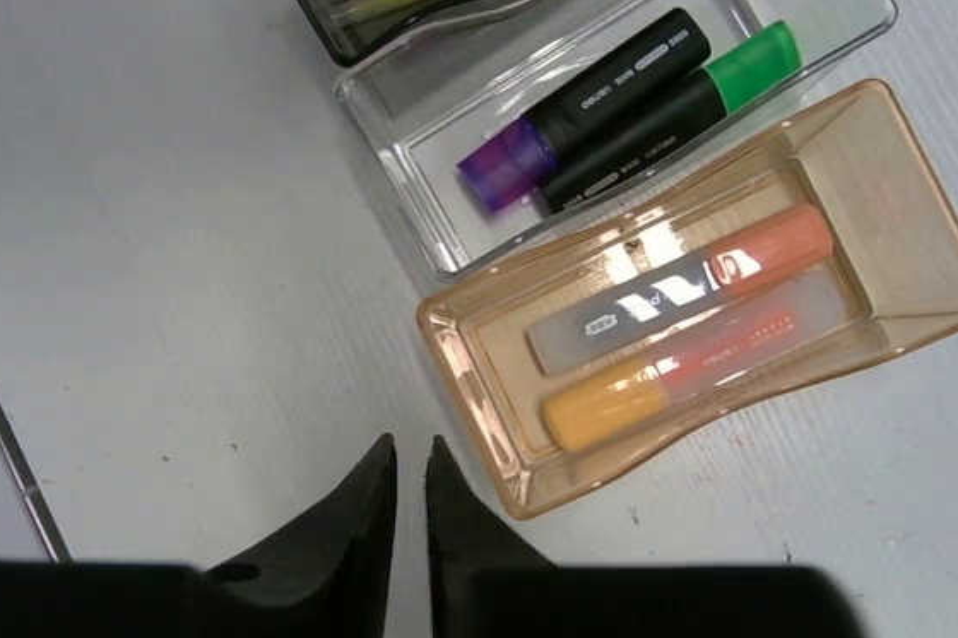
the highlighters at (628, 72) forward separation from the gripper tips along the tool axis (cm) = 17.0
fingertip-to-highlighters lateral offset (cm; positive means right) = +7.7
